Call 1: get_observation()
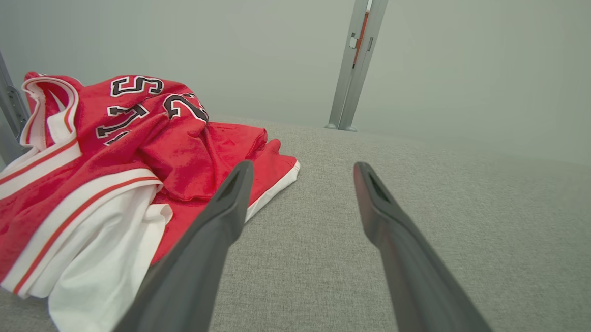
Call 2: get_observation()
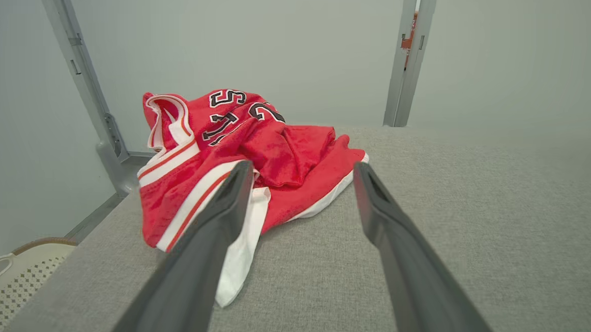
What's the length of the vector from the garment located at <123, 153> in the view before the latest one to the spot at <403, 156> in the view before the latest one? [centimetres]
In the real scene, the garment located at <123, 153> in the view before the latest one and the spot at <403, 156> in the view before the latest one are separated by 37.0cm, point to point.
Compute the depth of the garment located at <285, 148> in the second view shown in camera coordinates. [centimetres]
The estimated depth of the garment located at <285, 148> in the second view shown from the camera is 30.3cm.
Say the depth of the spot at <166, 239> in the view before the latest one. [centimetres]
The distance between the lens and the spot at <166, 239> in the view before the latest one is 20.1cm.
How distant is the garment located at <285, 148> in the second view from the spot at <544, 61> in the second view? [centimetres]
The straight-line distance between the spot at <544, 61> in the second view and the garment located at <285, 148> in the second view is 78.3cm.
